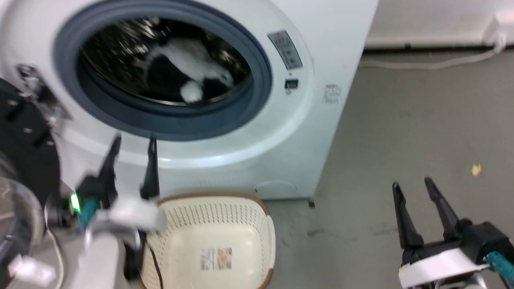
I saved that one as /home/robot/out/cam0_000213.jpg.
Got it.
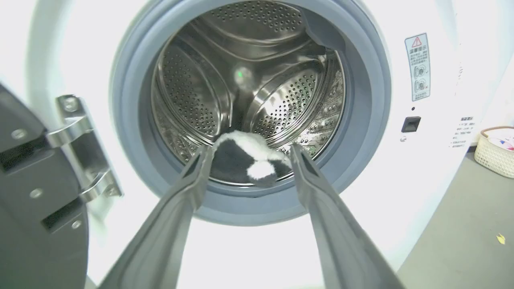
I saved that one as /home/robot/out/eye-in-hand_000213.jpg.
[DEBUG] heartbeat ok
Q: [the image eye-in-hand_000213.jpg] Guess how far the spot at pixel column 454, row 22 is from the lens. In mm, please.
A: Close to 197 mm.
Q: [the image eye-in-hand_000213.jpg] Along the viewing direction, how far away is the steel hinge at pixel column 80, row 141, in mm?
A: The steel hinge at pixel column 80, row 141 sits about 240 mm away.
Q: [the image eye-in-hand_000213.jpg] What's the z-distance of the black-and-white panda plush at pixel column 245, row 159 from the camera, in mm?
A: It's roughly 446 mm from the lens.
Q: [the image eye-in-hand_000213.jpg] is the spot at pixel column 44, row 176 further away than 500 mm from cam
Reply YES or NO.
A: NO
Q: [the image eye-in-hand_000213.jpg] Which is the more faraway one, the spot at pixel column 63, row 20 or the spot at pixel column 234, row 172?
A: My answer is the spot at pixel column 234, row 172.
